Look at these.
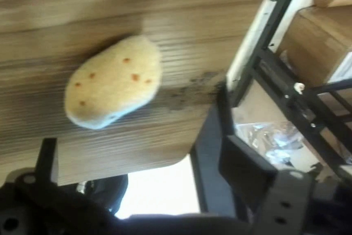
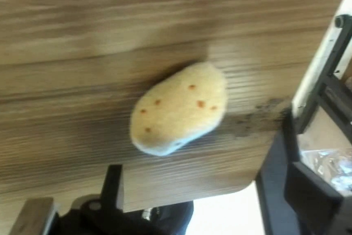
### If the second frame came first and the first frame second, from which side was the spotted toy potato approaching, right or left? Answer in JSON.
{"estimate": "right"}

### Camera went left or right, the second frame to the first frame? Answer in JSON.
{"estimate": "right"}

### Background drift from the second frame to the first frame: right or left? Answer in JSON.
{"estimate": "left"}

